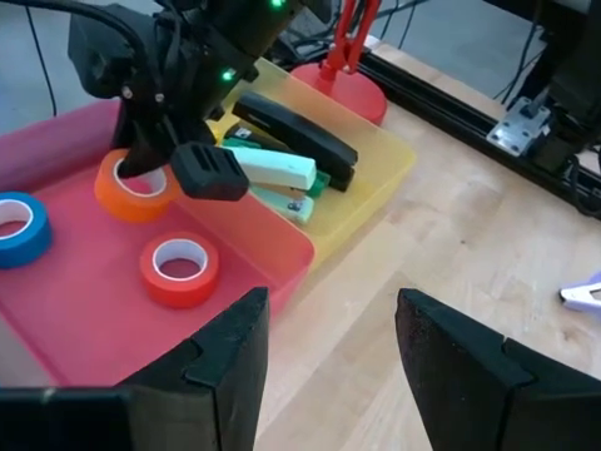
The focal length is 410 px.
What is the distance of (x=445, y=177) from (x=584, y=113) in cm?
17.3

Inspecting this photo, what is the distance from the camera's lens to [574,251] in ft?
1.570

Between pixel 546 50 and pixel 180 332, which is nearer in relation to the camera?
pixel 180 332

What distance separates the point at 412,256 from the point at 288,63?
356 millimetres

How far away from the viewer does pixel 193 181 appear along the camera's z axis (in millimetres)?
260

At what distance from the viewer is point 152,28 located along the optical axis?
0.838 ft

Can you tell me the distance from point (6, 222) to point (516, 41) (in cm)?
402.6

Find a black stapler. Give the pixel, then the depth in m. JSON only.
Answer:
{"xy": [296, 125], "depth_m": 0.437}

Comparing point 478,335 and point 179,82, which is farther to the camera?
point 179,82

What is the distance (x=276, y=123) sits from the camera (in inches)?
17.22

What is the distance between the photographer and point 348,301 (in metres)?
0.367

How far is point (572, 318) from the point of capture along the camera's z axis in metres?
0.407

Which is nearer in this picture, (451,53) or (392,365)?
(392,365)

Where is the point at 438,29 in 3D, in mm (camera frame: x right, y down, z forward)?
(1113, -1579, 3287)

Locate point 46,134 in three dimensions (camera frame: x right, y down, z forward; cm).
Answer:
(-22.2, -7.9, 34.8)

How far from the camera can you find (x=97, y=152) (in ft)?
1.307

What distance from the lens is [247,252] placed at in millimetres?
368

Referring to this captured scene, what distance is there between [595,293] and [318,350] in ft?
0.995
